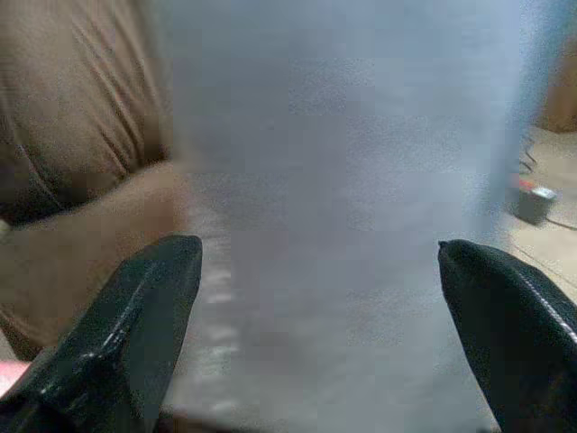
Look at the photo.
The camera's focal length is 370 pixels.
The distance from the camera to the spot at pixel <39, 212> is 47.4 cm.
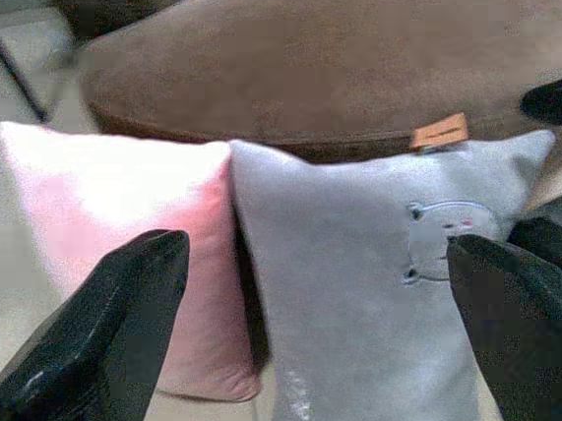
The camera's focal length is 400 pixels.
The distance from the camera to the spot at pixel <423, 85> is 35.6 cm.
